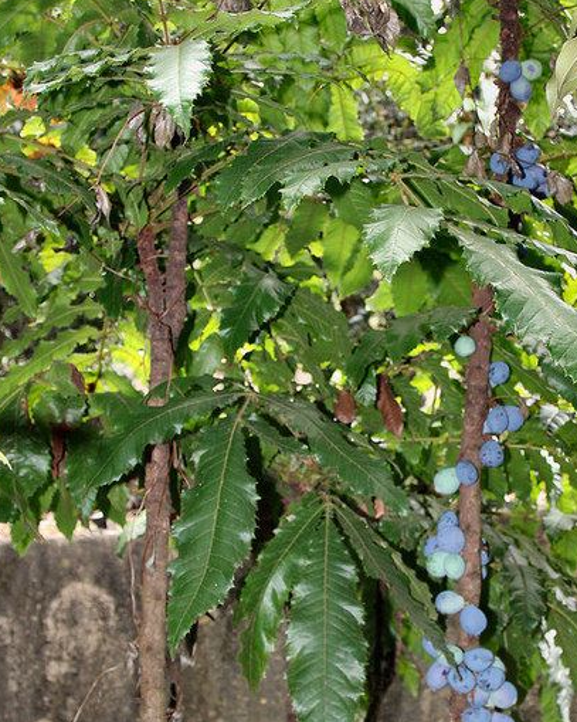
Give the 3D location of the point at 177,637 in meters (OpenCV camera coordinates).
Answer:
(-0.11, 0.29, 1.24)

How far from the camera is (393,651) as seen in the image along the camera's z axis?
84.7 inches

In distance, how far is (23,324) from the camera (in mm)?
3967

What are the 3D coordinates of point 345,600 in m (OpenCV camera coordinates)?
(0.06, 0.27, 1.32)

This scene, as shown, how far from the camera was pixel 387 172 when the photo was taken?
1.35 meters

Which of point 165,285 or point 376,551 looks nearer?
point 376,551

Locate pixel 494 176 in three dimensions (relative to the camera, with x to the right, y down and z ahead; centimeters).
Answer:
(29, -26, 159)

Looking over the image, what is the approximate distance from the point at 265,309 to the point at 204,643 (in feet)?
4.49

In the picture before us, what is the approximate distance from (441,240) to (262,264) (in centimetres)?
29

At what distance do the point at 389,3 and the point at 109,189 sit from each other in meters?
0.48

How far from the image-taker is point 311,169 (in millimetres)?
1230

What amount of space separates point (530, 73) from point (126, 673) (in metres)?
1.79

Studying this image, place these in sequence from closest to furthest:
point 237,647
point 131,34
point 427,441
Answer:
point 131,34 → point 427,441 → point 237,647

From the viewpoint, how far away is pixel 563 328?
106 cm

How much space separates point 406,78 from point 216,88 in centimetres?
45

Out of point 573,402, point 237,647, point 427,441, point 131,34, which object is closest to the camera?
point 573,402

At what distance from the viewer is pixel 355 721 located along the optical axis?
1250 millimetres

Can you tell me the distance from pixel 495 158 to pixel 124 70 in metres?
0.53

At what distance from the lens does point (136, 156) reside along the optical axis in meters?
1.82

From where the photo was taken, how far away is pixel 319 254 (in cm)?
212

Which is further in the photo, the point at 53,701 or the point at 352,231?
the point at 53,701

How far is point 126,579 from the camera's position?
2768mm

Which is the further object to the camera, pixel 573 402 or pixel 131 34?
pixel 131 34
